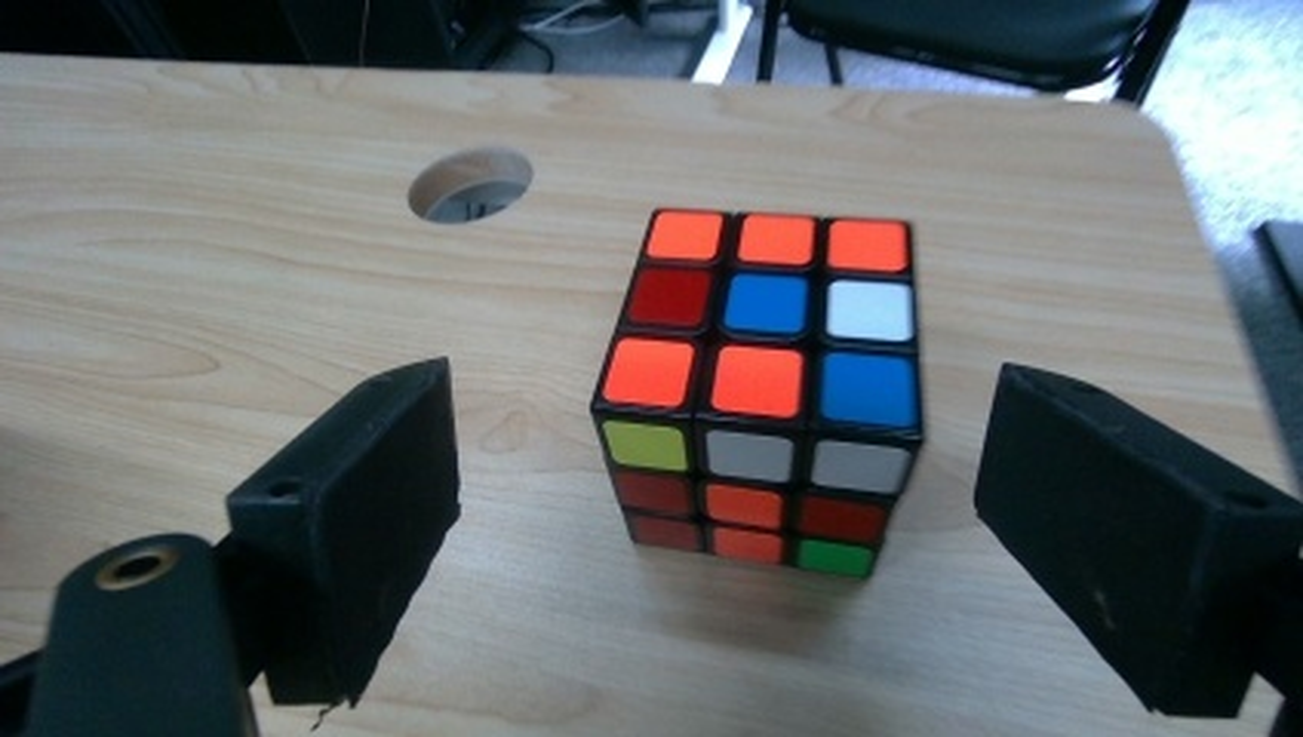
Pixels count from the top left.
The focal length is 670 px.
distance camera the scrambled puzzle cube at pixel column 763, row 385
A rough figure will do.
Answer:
11 cm
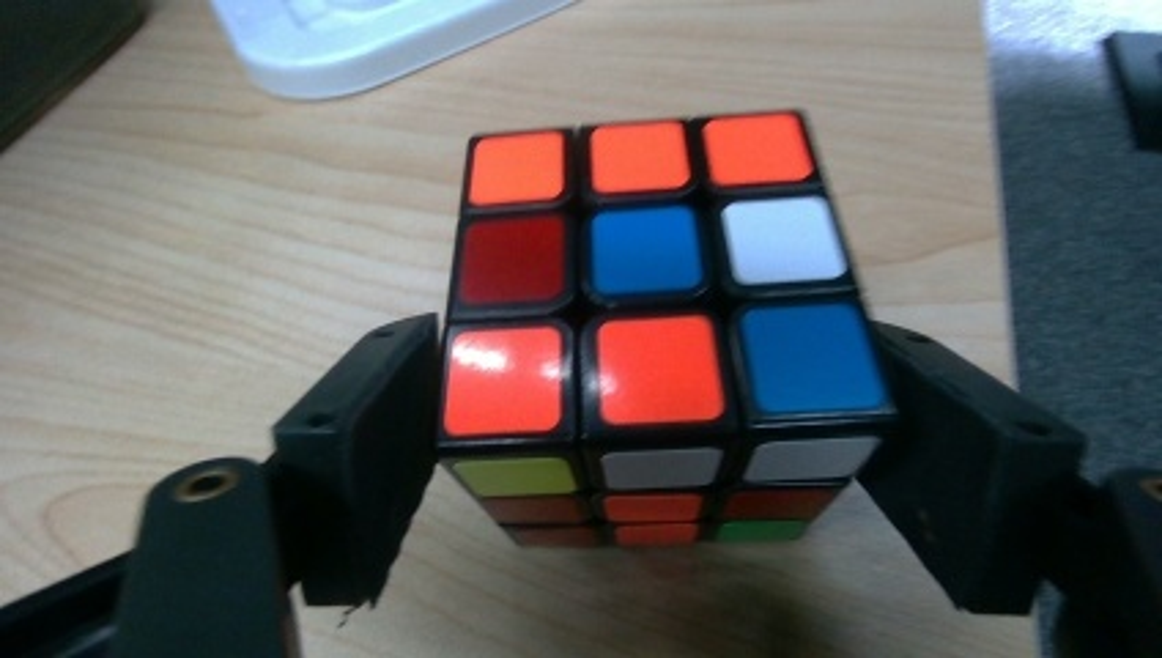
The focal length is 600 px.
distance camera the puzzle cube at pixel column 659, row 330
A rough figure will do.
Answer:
7 cm
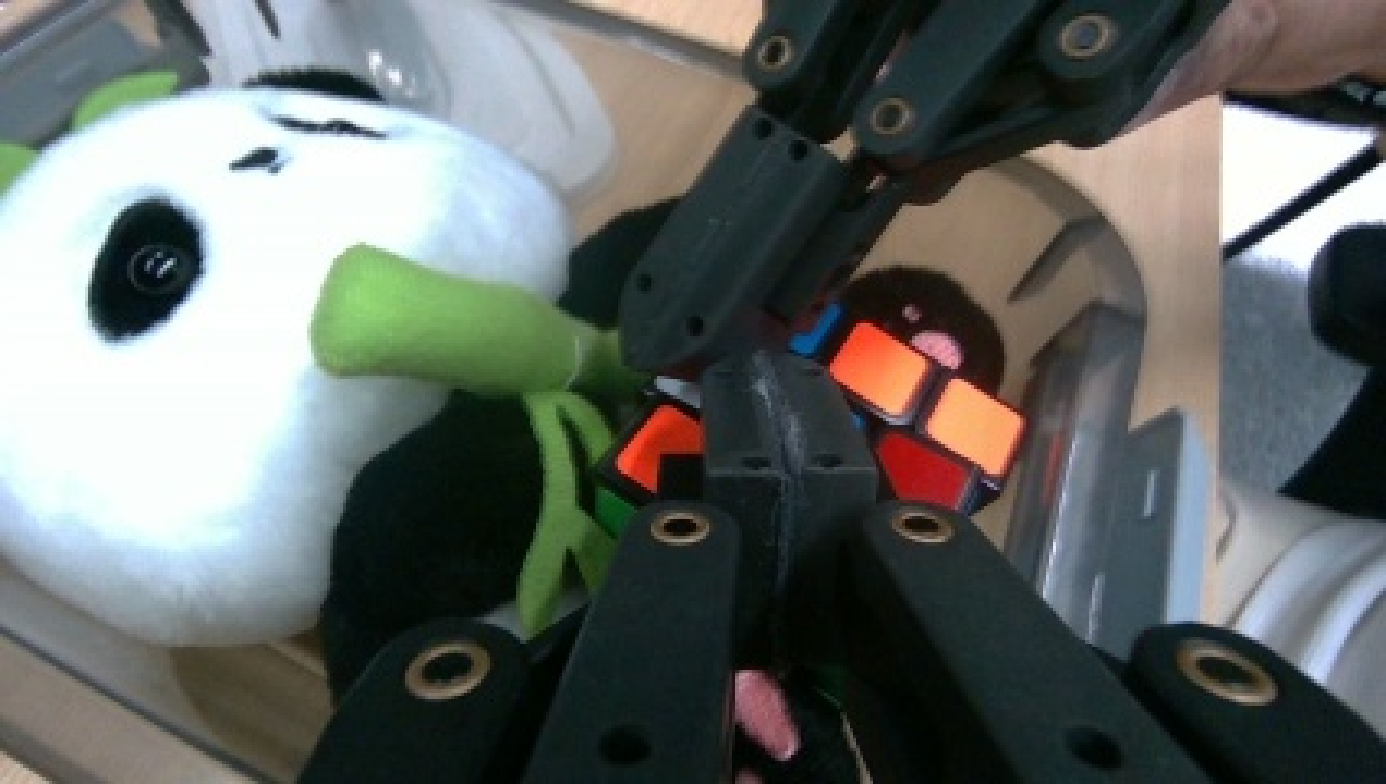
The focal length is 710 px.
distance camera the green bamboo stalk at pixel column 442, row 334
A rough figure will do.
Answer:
10 cm
